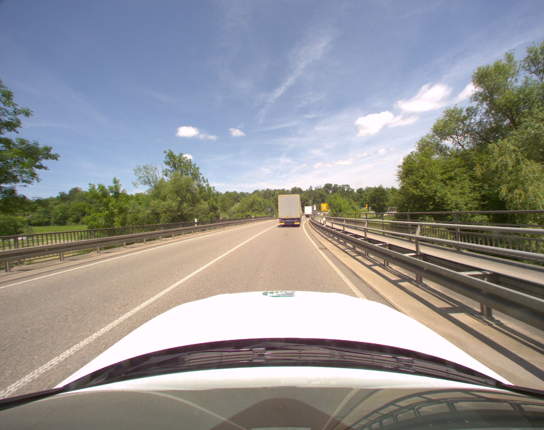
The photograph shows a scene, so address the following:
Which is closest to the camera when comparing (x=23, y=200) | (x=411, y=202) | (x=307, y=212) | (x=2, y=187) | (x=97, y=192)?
(x=2, y=187)

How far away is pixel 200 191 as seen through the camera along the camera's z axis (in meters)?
29.2

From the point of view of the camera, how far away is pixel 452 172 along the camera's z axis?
546 inches

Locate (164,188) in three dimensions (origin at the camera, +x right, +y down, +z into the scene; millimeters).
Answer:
(-12567, -3073, 24057)

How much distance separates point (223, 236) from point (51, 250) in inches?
364

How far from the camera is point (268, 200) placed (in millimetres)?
62807

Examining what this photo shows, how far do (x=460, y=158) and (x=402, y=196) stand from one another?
4747 millimetres

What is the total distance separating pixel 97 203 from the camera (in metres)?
20.8

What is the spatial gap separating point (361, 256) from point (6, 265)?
11050 mm

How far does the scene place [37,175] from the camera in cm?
1249

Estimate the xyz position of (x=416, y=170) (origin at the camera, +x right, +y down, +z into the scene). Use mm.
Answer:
(11063, -3367, 15445)

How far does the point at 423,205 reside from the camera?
46.6 feet

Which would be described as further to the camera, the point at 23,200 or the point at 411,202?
the point at 411,202

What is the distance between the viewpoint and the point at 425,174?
13.8 metres

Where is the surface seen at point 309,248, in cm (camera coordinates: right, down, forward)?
(167, 147, 911)

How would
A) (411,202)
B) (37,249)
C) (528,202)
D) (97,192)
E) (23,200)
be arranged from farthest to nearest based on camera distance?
(97,192), (411,202), (23,200), (528,202), (37,249)

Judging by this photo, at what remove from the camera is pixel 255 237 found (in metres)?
13.9

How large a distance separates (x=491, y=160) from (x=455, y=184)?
172 inches

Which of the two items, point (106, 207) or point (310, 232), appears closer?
point (310, 232)

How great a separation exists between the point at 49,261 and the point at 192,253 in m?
4.79

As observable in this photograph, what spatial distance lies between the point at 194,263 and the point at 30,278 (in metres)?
3.89

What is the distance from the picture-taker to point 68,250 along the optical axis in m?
7.04

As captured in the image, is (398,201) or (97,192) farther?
(97,192)
